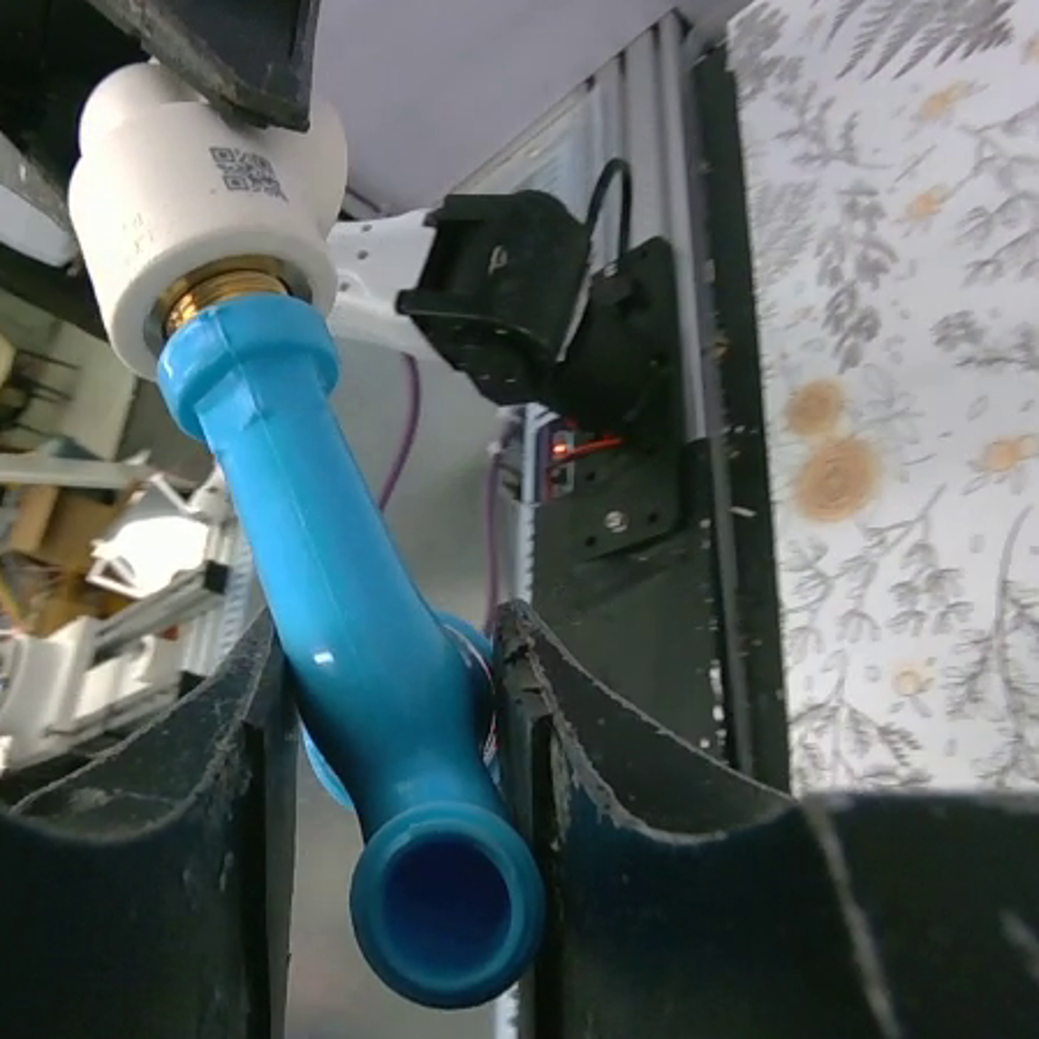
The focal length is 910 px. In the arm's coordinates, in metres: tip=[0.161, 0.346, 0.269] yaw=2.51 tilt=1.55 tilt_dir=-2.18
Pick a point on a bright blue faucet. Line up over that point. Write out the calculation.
Bright blue faucet: pixel (447, 885)
Going straight down, the gripper lands at: (998, 889)
Gap right in the picture ≈ 0.024 m, ignoring height (the point only appears left of the landing spot because of the viewpoint)
Gap up in the picture ≈ -0.049 m
Picture right, in the arm's axes = (cos(yaw), sin(yaw)) = (cos(2.51), sin(2.51)) = (-0.807, 0.590)
Picture up, in the arm's axes = (-sin(yaw), cos(yaw)) = (-0.590, -0.807)
Move = gap right × picture right + gap up × picture up = 0.024 × (-0.807, 0.590) + (-0.049) × (-0.590, -0.807) = (0.010, 0.054) m
Goal = tip + move = (0.161, 0.346) + (0.010, 0.054) = (0.171, 0.400) m
Length of the move = √(0.010² + 0.054²) = 0.055 m
Lined up before the move (within 0.02 m)? 0.055 ≥ 0.02, so no
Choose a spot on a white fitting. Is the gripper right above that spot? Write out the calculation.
White fitting: pixel (179, 190)
Going straight down, the gripper lands at: (998, 889)
Gap right in the picture ≈ 0.018 m, ignoring height (the point only appears left of the landing spot because of the viewpoint)
Gap up in the picture ≈ 0.040 m
Picture right, in the arm's axes = (cos(yaw), sin(yaw)) = (cos(2.51), sin(2.51)) = (-0.807, 0.590)
Picture up, in the arm's axes = (-sin(yaw), cos(yaw)) = (-0.590, -0.807)
Move = gap right × picture right + gap up × picture up = 0.018 × (-0.807, 0.590) + 0.040 × (-0.590, -0.807) = (-0.038, -0.022) m
Goal = tip + move = (0.161, 0.346) + (-0.038, -0.022) = (0.123, 0.324) m
Length of the move = √((-0.038)² + (-0.022)²) = 0.044 m
Lined up (within 0.02 m)? 0.044 ≥ 0.02, so no
